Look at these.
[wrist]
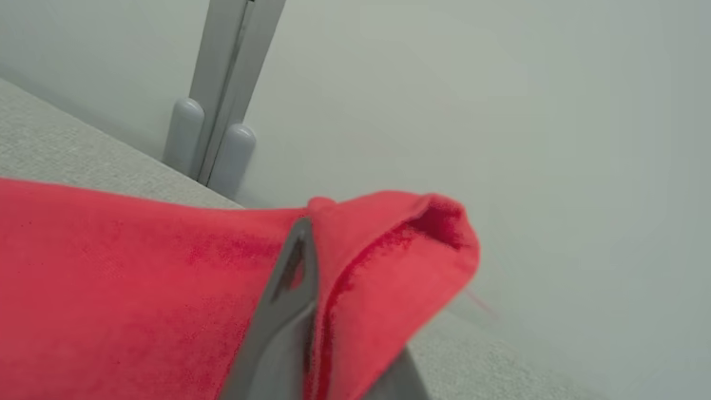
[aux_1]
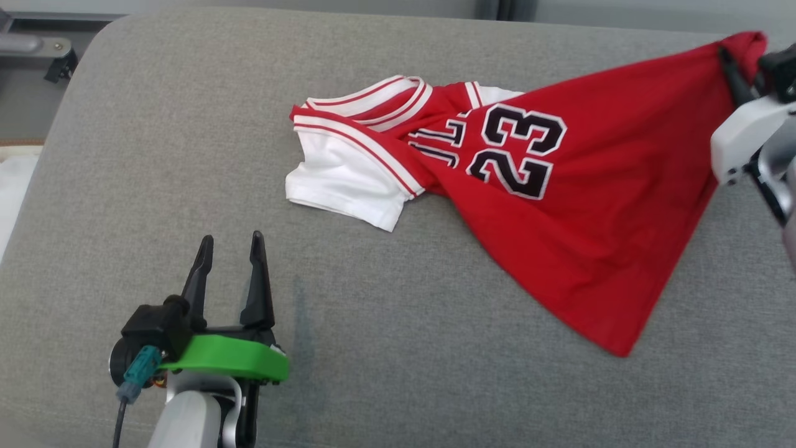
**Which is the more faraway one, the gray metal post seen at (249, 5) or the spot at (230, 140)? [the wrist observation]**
the spot at (230, 140)

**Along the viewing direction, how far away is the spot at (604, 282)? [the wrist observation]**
61.4 cm

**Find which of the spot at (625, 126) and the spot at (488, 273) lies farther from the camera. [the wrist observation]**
the spot at (488, 273)

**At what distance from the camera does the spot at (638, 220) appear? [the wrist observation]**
55.5 cm

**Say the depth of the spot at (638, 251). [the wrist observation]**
57.8 cm

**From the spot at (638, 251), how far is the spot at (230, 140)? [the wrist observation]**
50.6 cm

